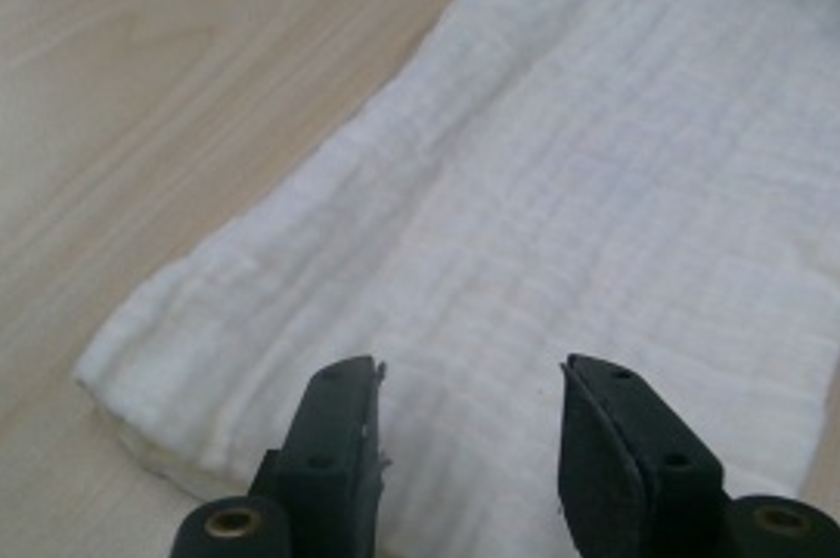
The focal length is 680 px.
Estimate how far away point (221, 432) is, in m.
0.14
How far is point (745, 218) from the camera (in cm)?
18.8
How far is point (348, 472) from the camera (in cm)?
7.2
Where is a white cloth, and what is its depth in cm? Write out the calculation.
Pixel: (609, 187)
Endpoints: (299, 168), (822, 402)
Apparent size = sqrt((822 - 299)**2 + (402 - 168)**2) = 573 px
Physical size ~ 14.2 cm
Depth = focal length * physical size / apparent size = 680 * 14.2 / 573 = 16.9 cm
